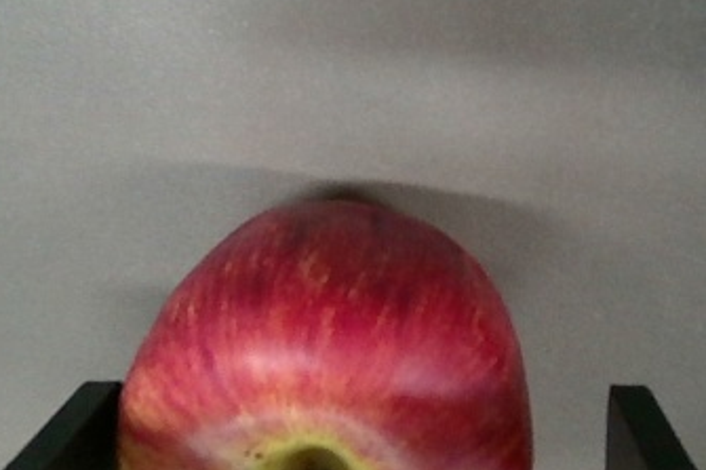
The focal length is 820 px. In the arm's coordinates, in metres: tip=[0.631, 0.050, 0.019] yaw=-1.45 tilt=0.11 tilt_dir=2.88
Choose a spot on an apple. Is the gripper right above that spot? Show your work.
Apple: at (323, 437)
Where the gripper would land: (366, 429)
Offset right in the picture ≈ -0.001 m
Offset up in the picture ≈ 0.022 m
Picture right, in the arm's axes = (cos(yaw), sin(yaw)) = (cos(-1.45), sin(-1.45)) = (0.121, -0.993)
Picture up, in the arm's axes = (-sin(yaw), cos(yaw)) = (0.993, 0.121)
Move = offset right · picture right + offset up · picture up = -0.001 · (0.121, -0.993) + 0.022 · (0.993, 0.121) = (0.022, 0.004) m
Goal = tip + move = (0.631, 0.050) + (0.022, 0.004) = (0.653, 0.054) m
Length of the move = √(0.022² + 0.004²) = 0.022 m
Lined up (within 0.02 m)? 0.022 ≥ 0.02, so no
